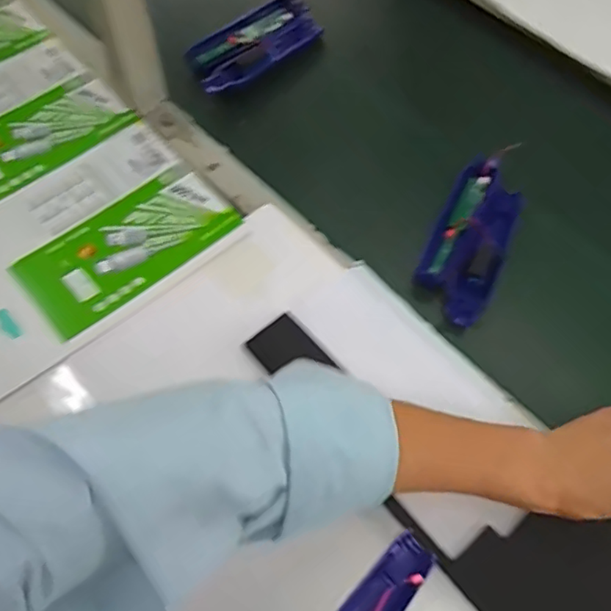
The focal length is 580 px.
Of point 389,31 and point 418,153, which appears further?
point 418,153

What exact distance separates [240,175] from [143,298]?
0.581ft

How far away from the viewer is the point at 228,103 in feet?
2.218

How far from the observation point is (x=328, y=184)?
891 millimetres

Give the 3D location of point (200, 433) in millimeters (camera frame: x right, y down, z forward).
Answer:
(-53, 65, 294)

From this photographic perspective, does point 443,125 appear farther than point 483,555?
Yes

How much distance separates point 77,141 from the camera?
0.609 m

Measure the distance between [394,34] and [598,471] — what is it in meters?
0.631

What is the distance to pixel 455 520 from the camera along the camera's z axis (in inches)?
17.58

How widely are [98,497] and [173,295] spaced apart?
0.283 m

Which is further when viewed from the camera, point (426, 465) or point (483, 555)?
point (483, 555)

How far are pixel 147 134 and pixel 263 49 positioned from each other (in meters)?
0.185

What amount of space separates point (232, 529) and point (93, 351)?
23.6 cm

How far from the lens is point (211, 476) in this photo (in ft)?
0.967

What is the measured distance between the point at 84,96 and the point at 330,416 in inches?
19.61

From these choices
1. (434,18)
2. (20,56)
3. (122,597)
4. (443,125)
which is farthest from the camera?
(443,125)

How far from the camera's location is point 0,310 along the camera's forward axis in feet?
1.667

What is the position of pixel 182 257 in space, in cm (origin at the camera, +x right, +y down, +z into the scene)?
(-11.6, -4.5, 54.8)

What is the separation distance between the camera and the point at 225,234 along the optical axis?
564 mm

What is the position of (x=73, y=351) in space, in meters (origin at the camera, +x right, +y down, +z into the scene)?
(-0.199, 0.039, 0.498)

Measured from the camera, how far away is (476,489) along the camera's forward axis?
1.235 feet

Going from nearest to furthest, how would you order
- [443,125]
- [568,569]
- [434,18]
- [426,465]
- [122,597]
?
[122,597], [426,465], [568,569], [434,18], [443,125]

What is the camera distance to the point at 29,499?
24.7 cm
